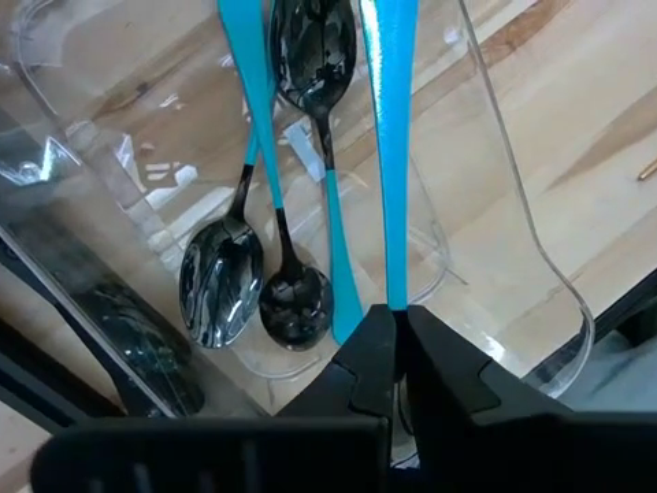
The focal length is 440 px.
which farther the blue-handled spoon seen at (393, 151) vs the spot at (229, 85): The spot at (229, 85)
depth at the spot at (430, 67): 245 millimeters
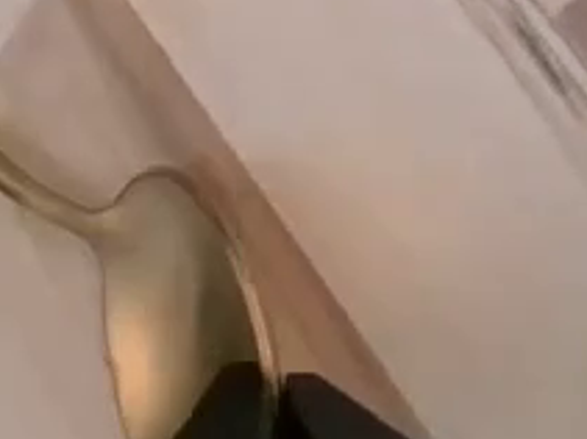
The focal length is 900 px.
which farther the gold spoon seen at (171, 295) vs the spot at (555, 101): The gold spoon seen at (171, 295)
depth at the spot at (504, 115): 104 millimeters
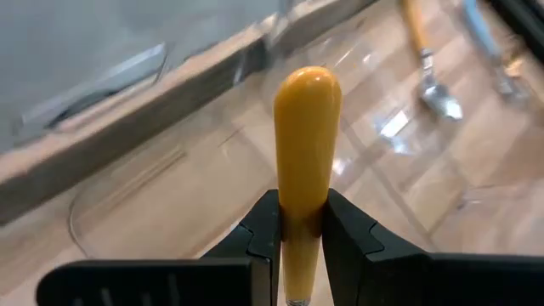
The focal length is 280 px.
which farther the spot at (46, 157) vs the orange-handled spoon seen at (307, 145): The spot at (46, 157)
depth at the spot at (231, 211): 218 millimeters
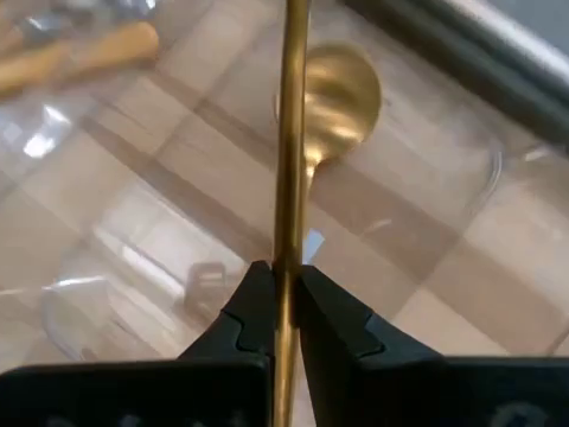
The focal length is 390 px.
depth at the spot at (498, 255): 200 millimeters
